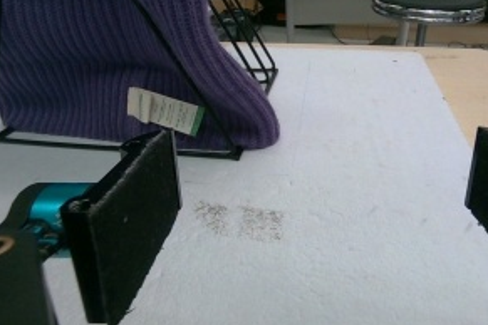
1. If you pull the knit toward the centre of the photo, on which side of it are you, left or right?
Right.
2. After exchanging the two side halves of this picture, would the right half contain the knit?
Yes.
